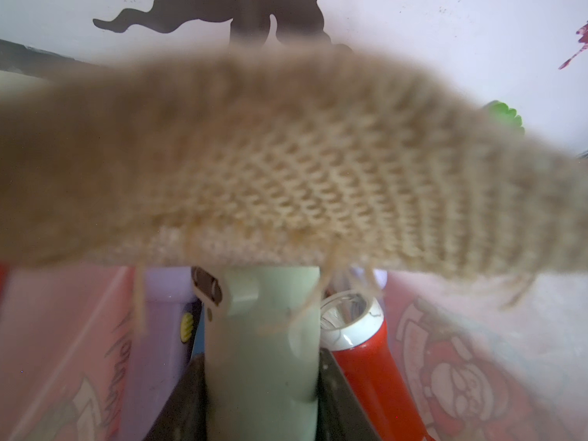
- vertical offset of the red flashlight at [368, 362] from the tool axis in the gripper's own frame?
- Down: 2.3 inches.
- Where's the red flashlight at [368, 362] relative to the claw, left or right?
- Right.
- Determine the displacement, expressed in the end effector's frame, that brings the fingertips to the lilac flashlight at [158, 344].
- Left: 2.3 inches, down: 1.8 inches, forward: 1.8 inches.
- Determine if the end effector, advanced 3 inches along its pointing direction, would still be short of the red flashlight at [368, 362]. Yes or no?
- No.
